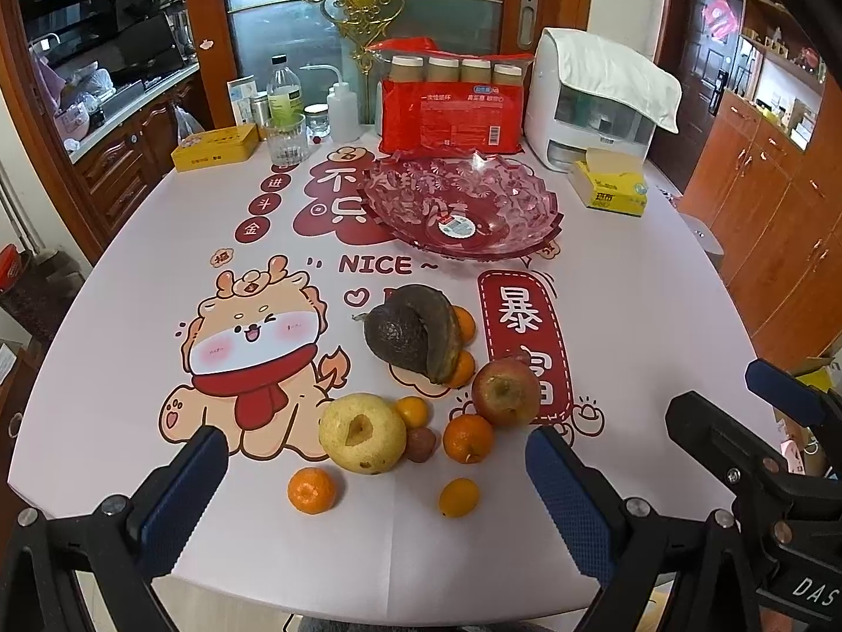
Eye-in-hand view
[INFO] closer: the yellow tissue box or the red apple: red apple
[INFO] 3D dist the yellow tin at pixel [215, 148] to the yellow pear at pixel [361, 440] (centimetres): 66.7
[INFO] the dark avocado est. width (centimetres): 6.0
[INFO] farther from lens, the cloth or the dark avocado: cloth
[INFO] closer one (the yellow pear, the yellow tin): yellow pear
